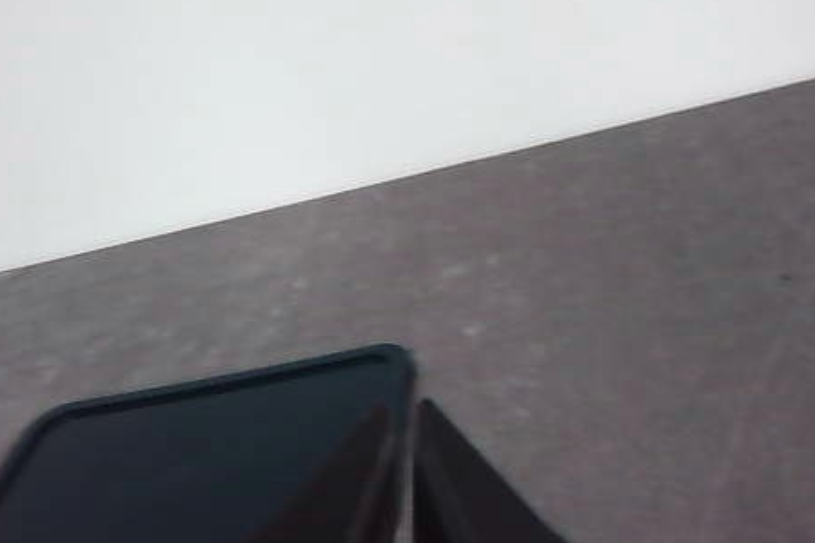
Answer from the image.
Query: Gripper vs the black tray near (169, 480) in the camera picture: move up or move down to point straight at it? Reply in plain English.
Result: Down, in its own frame.
Query: tcp to the black tray near (169, 480) along the approach axis, how far
Reply in plain English.
Result: The black tray near (169, 480) is 0.275 m ahead.
Query: How far do I need to slide sideways to line up with the black tray near (169, 480)? Reply in plain English.
Result: Something like 0.129 m left.
